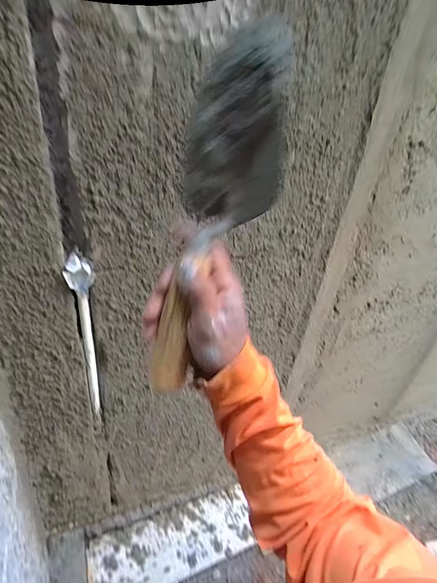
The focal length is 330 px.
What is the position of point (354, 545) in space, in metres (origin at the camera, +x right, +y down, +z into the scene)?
(0.113, 0.210, 0.277)

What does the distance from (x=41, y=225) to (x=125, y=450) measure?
76.3 centimetres

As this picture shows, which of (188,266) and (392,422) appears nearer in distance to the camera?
(188,266)

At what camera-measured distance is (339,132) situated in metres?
0.756

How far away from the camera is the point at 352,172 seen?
824 mm

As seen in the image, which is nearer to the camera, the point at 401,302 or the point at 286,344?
the point at 286,344

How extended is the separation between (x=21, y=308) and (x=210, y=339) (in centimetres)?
57.2

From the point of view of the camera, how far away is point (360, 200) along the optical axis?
0.883 metres

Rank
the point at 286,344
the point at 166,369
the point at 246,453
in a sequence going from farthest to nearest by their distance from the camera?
the point at 286,344, the point at 246,453, the point at 166,369

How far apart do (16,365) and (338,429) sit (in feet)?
4.668

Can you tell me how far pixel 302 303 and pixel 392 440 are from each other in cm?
128.6

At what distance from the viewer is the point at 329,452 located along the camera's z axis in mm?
1675

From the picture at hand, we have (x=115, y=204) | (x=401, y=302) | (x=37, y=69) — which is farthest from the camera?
(x=401, y=302)

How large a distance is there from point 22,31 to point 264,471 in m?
0.642

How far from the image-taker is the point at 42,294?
2.218 feet

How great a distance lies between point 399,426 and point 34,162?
2060 millimetres

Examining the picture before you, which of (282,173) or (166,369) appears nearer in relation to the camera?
(166,369)

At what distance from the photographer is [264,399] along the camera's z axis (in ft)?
0.941

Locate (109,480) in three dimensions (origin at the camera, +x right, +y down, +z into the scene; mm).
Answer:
(-358, 621, 1099)

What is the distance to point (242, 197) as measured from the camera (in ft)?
0.957

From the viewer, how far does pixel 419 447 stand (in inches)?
71.27

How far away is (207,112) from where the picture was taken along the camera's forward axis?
0.273 m

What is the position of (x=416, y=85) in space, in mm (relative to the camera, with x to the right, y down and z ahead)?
(459, -478, 775)
